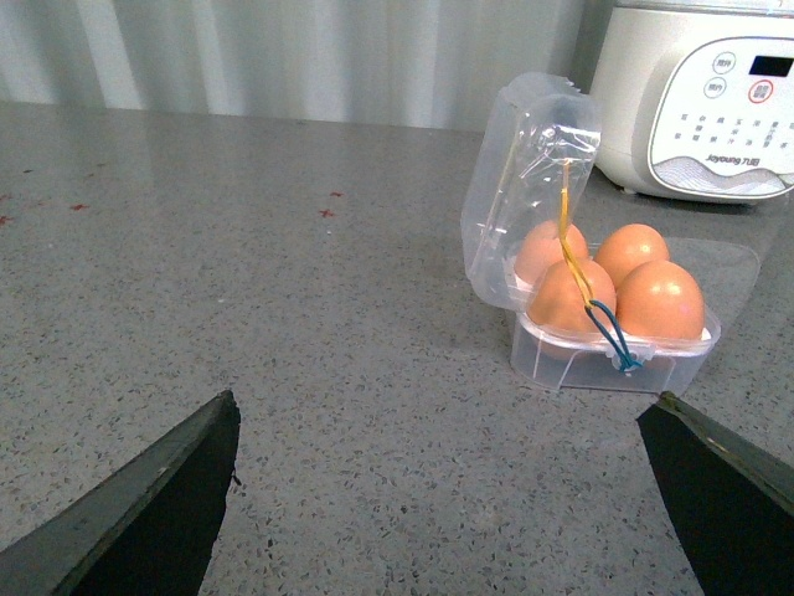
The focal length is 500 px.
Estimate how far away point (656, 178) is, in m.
0.474
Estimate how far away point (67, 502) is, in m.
0.190
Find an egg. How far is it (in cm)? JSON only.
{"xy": [660, 298], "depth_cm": 24.0}
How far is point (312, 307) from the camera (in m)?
0.311
